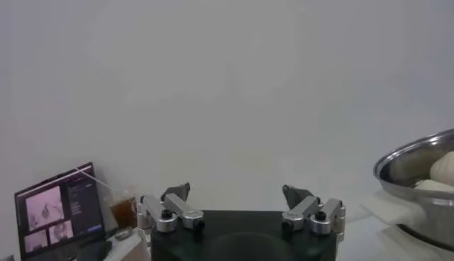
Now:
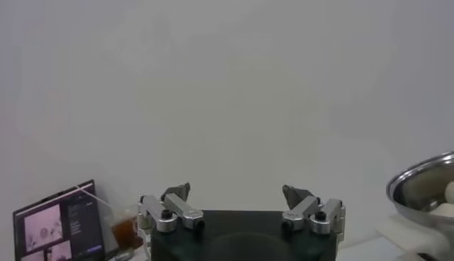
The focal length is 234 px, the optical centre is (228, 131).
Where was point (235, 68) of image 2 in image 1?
[231, 51]
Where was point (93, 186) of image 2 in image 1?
[92, 168]
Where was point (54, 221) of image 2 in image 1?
[55, 202]
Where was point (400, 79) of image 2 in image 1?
[395, 62]
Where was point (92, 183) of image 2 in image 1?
[91, 165]
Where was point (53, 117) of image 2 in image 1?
[50, 100]
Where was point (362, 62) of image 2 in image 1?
[357, 46]
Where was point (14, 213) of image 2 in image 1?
[15, 194]
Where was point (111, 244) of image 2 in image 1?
[111, 223]
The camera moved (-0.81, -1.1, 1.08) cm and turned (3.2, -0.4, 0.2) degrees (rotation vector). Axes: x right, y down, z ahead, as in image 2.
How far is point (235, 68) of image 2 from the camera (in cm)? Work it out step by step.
Match in image 1: (231, 51)
Lens distortion: small
Corrected for the turn = (231, 51) rotated by (-3.2, 0.4, -0.2) degrees = (232, 65)
Shift in x = 232 - 235 = -3 px, too small to triangulate
Depth ~ 71.2 cm
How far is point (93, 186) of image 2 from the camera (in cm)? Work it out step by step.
Match in image 1: (92, 168)
Lens distortion: small
Corrected for the turn = (92, 168) rotated by (-3.2, 0.4, -0.2) degrees = (93, 182)
Shift in y = 182 - 186 = -4 px, too small to triangulate
Depth ~ 79.8 cm
